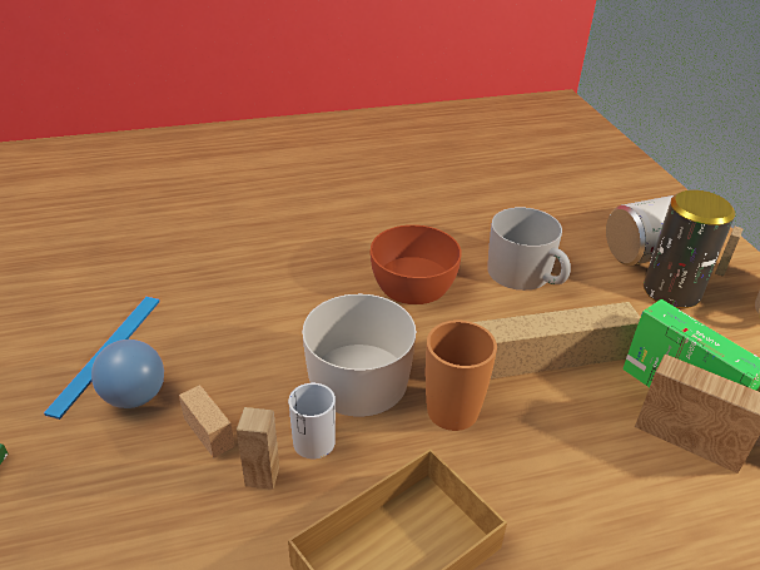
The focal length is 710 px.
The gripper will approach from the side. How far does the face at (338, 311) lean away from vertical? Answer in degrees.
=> 3
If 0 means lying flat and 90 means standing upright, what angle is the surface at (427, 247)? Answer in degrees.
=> 75
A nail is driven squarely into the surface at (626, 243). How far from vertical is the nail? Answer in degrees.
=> 90
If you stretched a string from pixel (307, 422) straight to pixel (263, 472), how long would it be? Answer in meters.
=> 0.055
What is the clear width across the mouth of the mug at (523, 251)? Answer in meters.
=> 0.078
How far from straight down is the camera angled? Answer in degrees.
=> 52
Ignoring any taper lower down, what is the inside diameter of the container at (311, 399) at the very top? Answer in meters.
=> 0.036
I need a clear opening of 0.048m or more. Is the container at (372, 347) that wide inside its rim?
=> Yes
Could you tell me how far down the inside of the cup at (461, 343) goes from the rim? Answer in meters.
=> 0.086
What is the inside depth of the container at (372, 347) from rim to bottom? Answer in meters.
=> 0.064
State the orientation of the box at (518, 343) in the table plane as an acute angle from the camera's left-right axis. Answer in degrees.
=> 12
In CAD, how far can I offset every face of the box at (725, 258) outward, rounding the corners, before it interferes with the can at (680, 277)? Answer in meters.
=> 0.043
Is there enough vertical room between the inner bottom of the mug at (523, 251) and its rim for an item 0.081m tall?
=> No
